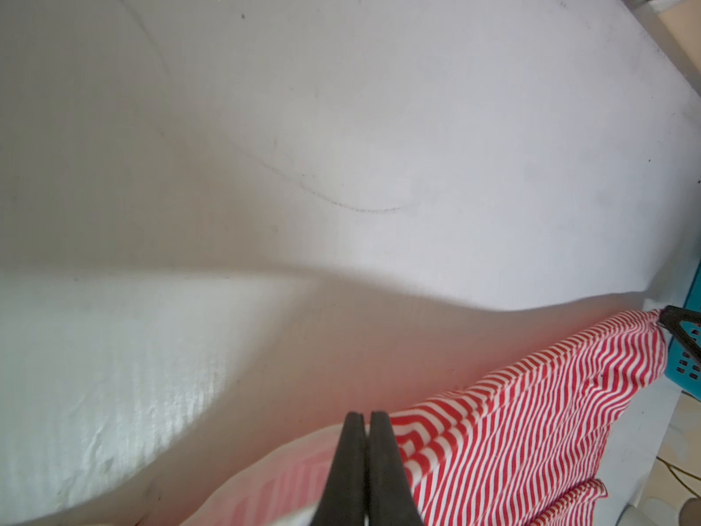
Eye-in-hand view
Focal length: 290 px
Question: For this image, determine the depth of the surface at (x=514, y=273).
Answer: About 0.189 m from the camera.

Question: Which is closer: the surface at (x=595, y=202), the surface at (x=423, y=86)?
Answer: The surface at (x=423, y=86) is nearer.

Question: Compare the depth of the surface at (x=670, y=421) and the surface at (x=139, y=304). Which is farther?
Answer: The surface at (x=670, y=421), I'd say.

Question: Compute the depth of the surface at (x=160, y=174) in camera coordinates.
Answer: Looks like 0.097 m.

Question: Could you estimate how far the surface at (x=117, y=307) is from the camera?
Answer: Around 0.101 m.

